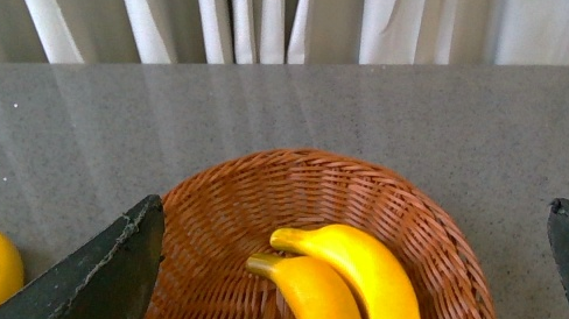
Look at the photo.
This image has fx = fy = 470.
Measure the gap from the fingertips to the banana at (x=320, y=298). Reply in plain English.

The gap is 8.2in.

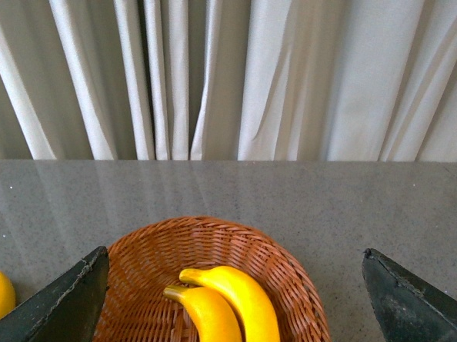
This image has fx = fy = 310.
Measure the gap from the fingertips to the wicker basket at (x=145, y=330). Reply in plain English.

The gap is 10.1in.

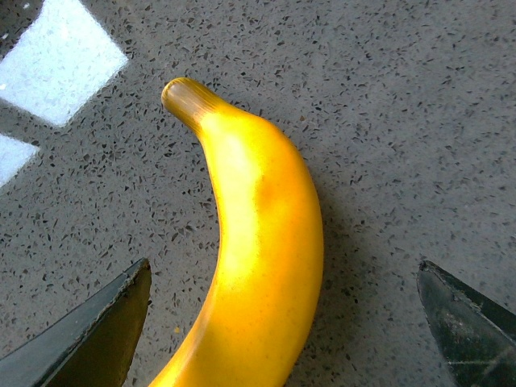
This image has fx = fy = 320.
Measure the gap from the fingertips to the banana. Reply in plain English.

The gap is 1.0in.

